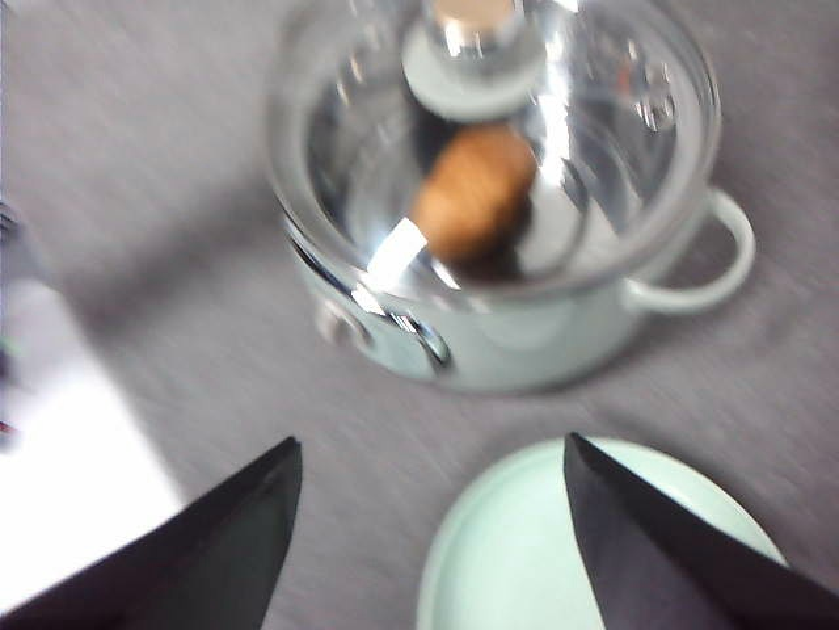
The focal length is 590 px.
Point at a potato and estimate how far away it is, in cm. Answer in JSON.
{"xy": [467, 209], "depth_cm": 34.6}
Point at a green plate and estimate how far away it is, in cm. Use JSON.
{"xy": [505, 570], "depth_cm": 34.5}
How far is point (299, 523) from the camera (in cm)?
37.7
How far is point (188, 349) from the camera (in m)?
0.439
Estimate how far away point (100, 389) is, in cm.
43.3
